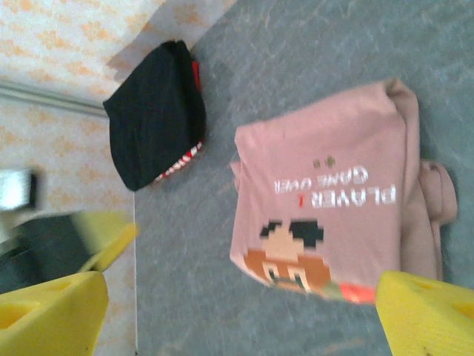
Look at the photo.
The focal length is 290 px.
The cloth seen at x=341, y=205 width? ~9.1 inches
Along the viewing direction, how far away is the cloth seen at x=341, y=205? ~10.5 inches
